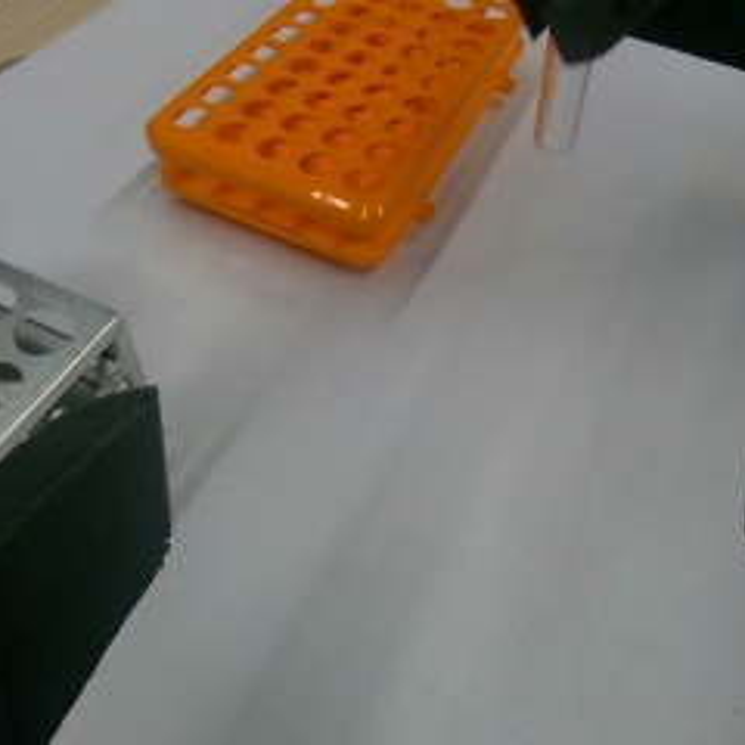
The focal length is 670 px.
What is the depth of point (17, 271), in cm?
22.0
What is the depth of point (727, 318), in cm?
34.1
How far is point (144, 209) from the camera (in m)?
0.34
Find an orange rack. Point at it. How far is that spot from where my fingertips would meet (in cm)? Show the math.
Where the fingertips would meet: at (458, 411), depth ≈ 11.2 cm
Orange rack: at (336, 116), depth ≈ 32.6 cm
Ahead = object depth − fingertip depth = 32.6 − 11.2 = 21.4 cm
Right of the fingertips ≈ -3.9 cm
Down from the fingertips ≈ -13.1 cm
Straight-line distance = √(ahead² + right² + down²) = √(21.4² + (-3.9)² + (-13.1)²) = 25.4 cm
